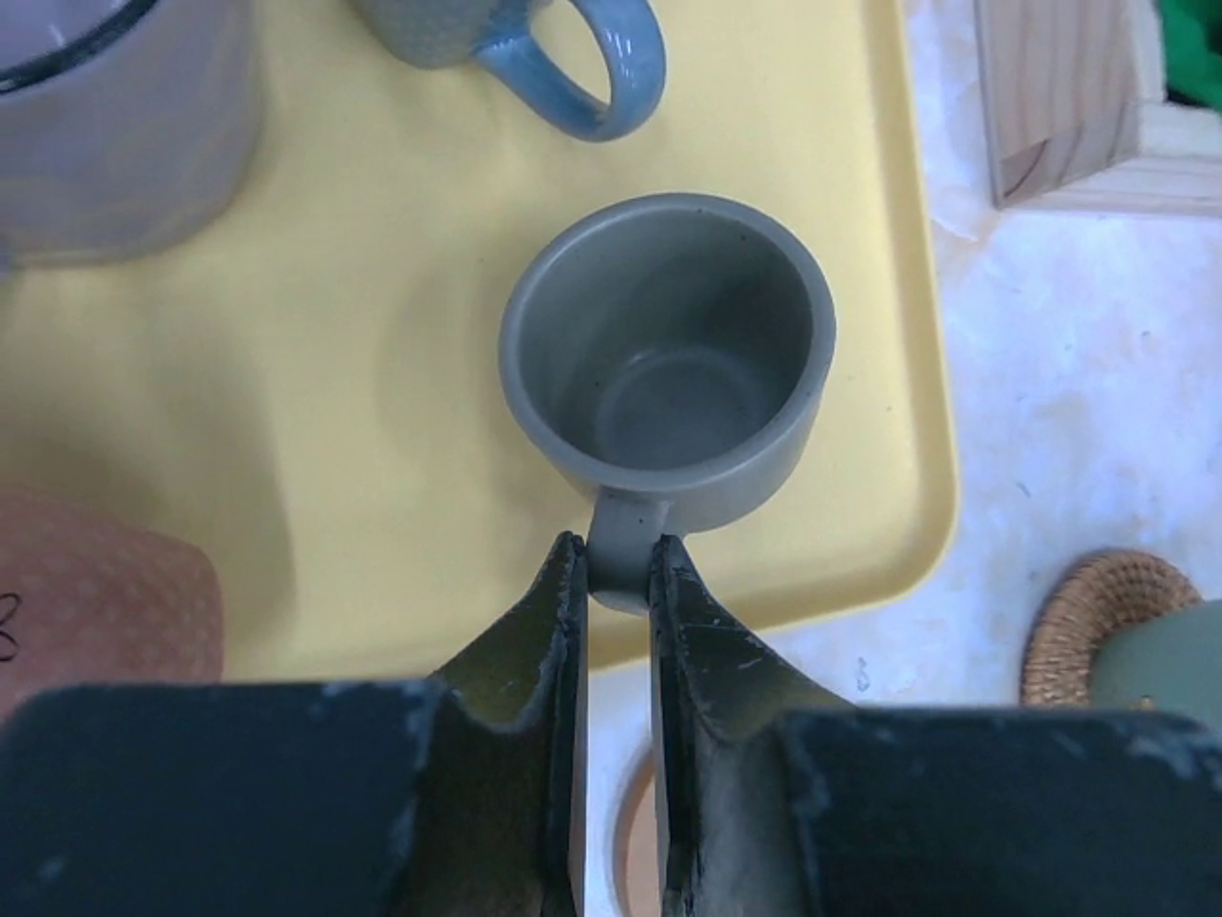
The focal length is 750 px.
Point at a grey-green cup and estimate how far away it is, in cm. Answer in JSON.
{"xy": [669, 333], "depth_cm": 17.8}
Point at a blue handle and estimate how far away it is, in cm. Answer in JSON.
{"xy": [625, 27], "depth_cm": 13.5}
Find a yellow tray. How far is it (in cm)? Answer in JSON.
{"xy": [270, 390], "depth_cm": 17.6}
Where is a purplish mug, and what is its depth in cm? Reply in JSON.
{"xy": [430, 33], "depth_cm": 16.4}
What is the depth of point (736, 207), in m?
0.15
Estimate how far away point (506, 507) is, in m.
0.20
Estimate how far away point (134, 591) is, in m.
0.13
